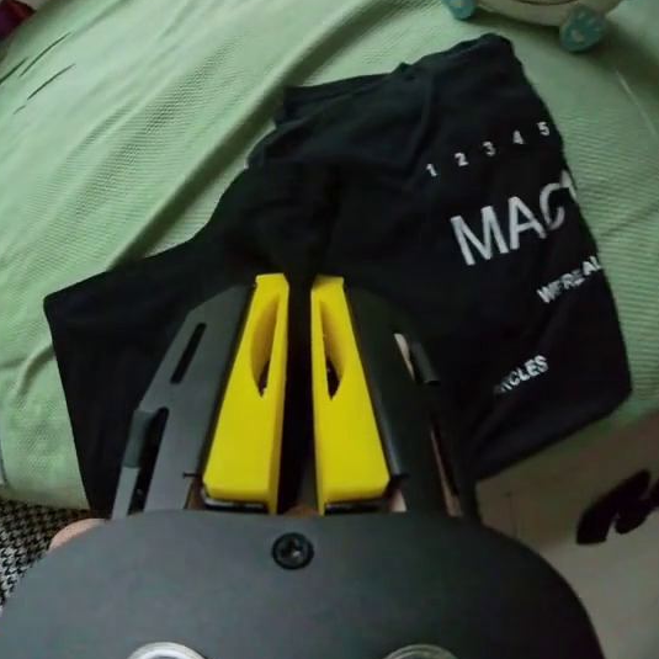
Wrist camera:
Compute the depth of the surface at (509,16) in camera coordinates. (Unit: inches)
About 11.4 in
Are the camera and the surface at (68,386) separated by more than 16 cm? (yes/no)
Yes
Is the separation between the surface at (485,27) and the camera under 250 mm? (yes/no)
No
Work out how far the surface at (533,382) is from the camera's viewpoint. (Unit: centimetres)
About 24.2 cm
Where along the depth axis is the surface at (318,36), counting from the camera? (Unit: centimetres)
About 32.1 cm
